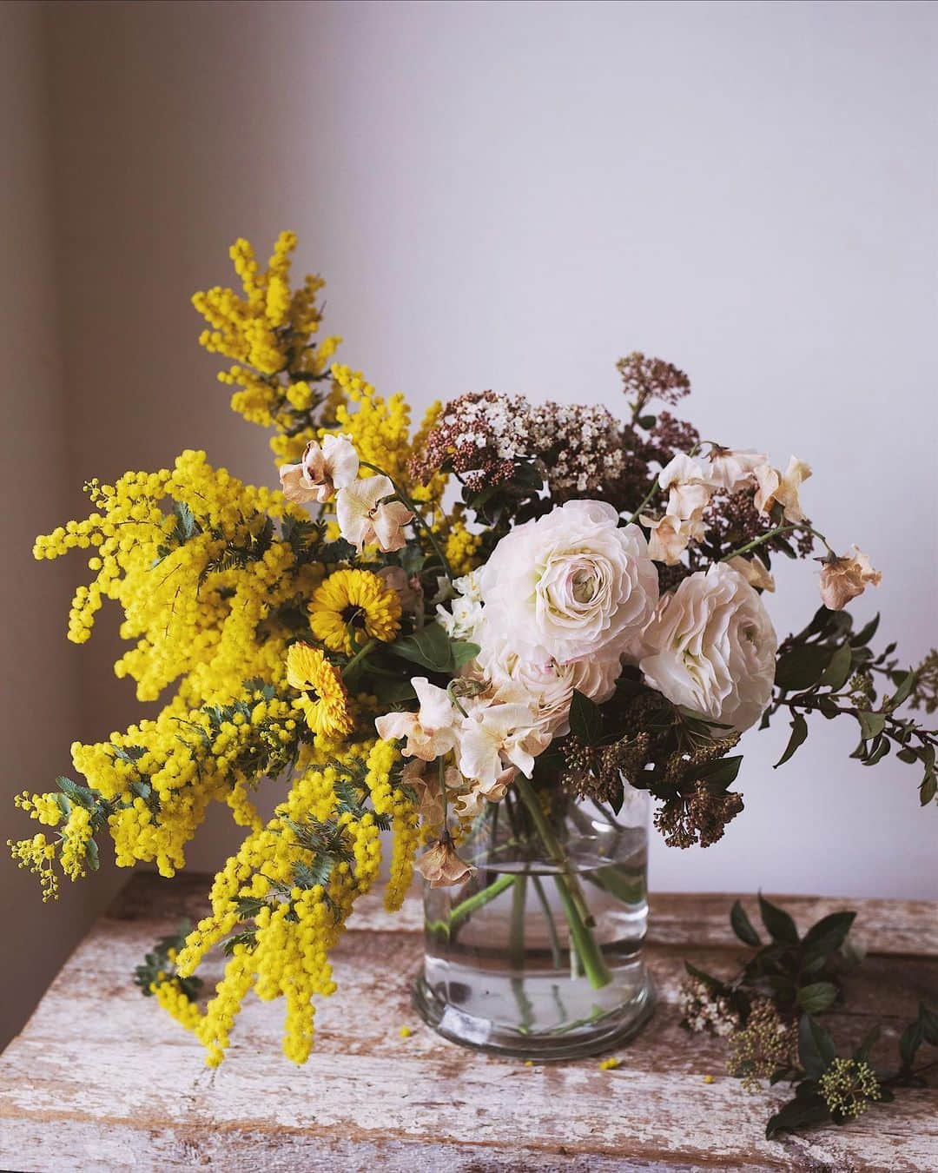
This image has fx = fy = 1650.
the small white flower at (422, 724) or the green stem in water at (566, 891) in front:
The small white flower.
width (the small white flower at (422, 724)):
34 millimeters.
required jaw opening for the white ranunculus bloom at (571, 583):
78 millimeters.
